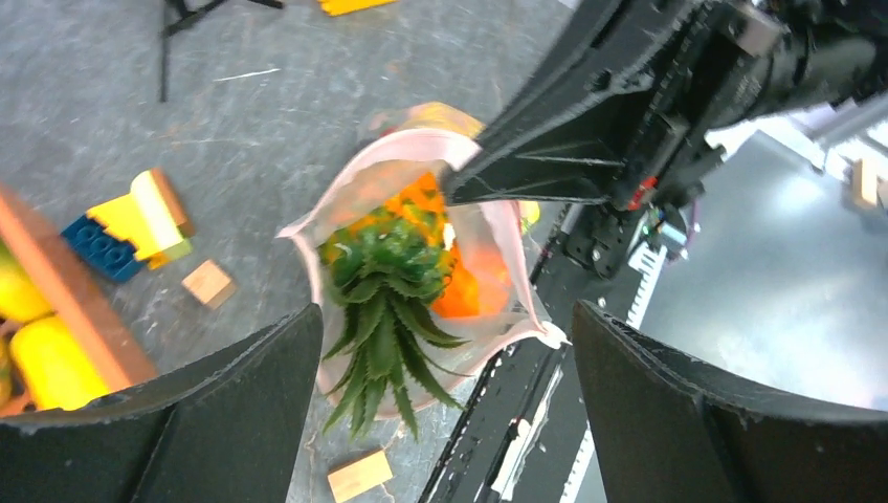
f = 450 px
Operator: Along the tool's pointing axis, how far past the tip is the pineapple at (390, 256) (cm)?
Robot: 8.0 centimetres
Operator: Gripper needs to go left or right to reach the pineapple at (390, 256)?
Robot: left
